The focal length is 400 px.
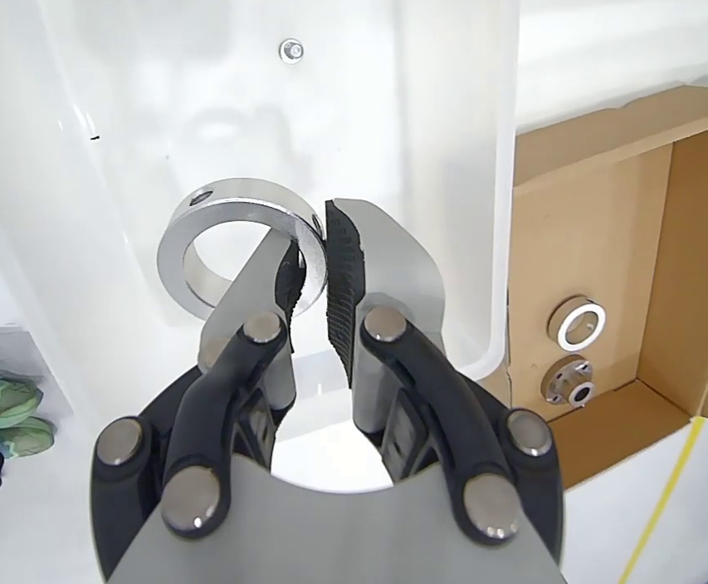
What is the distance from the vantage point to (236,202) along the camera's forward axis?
11.2 cm

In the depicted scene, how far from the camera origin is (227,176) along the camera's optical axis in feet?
0.74

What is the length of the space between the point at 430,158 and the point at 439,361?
19.9 cm

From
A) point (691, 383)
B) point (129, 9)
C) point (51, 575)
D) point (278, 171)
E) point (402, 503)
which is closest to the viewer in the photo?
point (402, 503)

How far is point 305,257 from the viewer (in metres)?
0.13

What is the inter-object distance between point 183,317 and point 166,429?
202mm

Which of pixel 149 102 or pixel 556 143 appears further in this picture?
pixel 556 143

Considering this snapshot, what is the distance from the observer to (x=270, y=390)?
91mm

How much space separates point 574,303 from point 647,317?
0.12 meters

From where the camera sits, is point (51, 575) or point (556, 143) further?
point (51, 575)

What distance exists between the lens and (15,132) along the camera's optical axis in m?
0.18

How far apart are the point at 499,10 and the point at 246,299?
0.437 ft

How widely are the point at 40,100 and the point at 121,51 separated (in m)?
0.05

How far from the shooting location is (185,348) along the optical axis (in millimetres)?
279

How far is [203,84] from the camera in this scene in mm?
195

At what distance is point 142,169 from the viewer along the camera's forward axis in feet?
0.69

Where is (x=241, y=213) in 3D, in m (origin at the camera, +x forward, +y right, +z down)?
(0.115, -0.034, -0.023)

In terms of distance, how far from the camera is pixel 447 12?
20.8 centimetres

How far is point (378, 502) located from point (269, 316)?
1.74 inches

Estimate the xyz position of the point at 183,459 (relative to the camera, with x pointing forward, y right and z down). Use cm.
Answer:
(6.6, -2.7, 2.6)

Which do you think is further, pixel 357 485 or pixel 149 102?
pixel 357 485

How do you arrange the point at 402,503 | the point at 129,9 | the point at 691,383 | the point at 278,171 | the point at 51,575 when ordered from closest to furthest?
the point at 402,503, the point at 129,9, the point at 278,171, the point at 691,383, the point at 51,575

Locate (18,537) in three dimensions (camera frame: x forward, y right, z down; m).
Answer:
(1.304, -1.076, 0.791)
